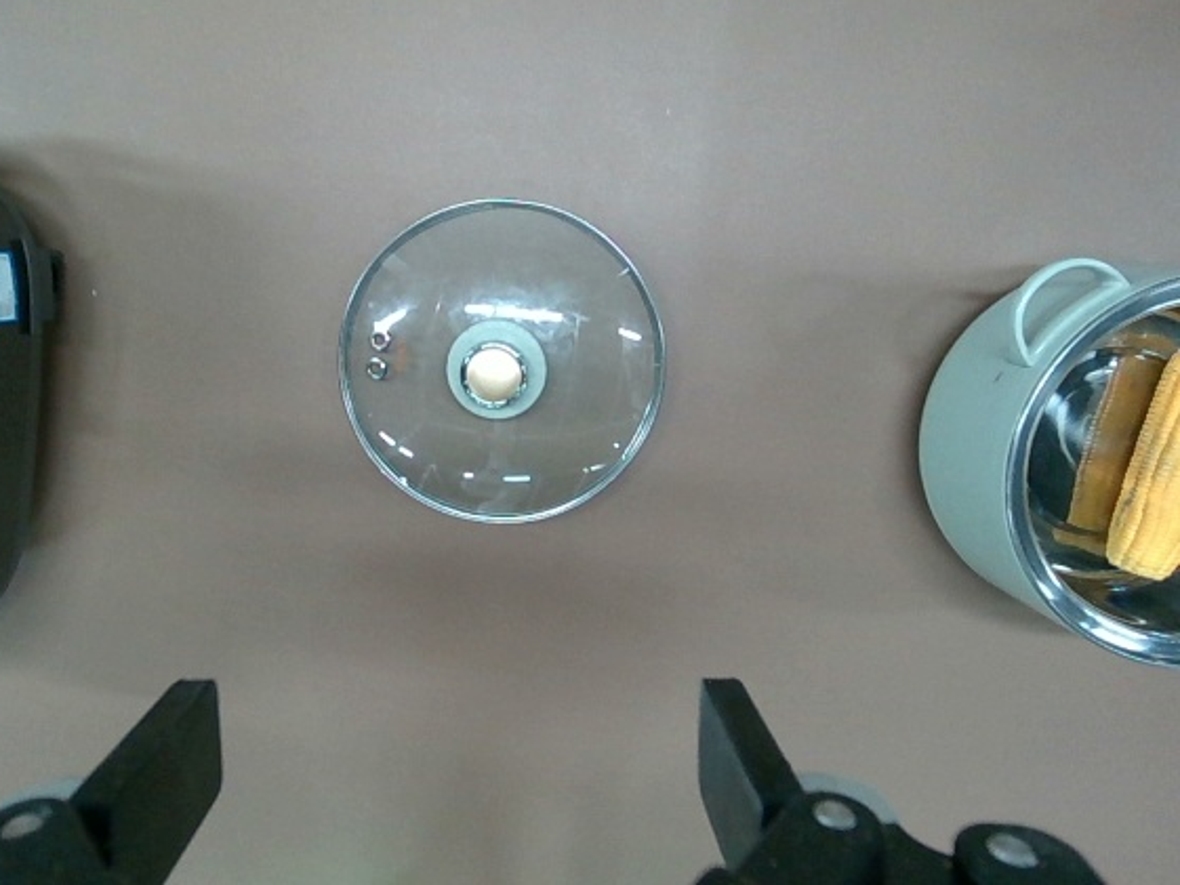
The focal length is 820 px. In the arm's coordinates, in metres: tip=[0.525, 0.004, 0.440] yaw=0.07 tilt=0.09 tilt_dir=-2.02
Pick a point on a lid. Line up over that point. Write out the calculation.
Lid: pixel (503, 343)
Spot straight below the gripper: (525, 382)
Offset right in the image ~ -0.014 m
Offset up in the image ~ 0.027 m
Image right, in the arm's axes = (cos(yaw), sin(yaw)) = (cos(0.07), sin(0.07)) = (0.998, 0.070)
Image up, in the arm's axes = (-sin(yaw), cos(yaw)) = (-0.070, 0.998)
Move = offset right * image right + offset up * image up = -0.014 * (0.998, 0.070) + 0.027 * (-0.070, 0.998) = (-0.016, 0.026) m
Goal = tip + move = (0.525, 0.004) + (-0.016, 0.026) = (0.509, 0.030) m
Length of the move = sqrt((-0.016)**2 + 0.026**2) = 0.031 m
Lined up to begin with (within 0.02 m)? 0.031 >= 0.02, so no
